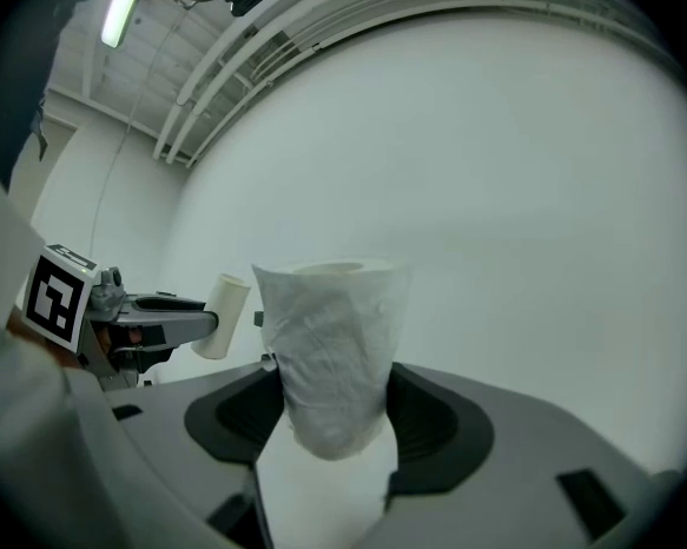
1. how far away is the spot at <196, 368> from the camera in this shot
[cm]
51.8 centimeters.
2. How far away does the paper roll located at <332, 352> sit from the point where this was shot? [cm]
7.9 centimeters.
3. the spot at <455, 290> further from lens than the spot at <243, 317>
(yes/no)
No.
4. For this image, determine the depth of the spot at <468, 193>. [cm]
22.2 centimeters.
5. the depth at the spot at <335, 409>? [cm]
8.5 centimeters.
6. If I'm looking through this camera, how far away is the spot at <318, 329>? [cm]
7.8 centimeters.
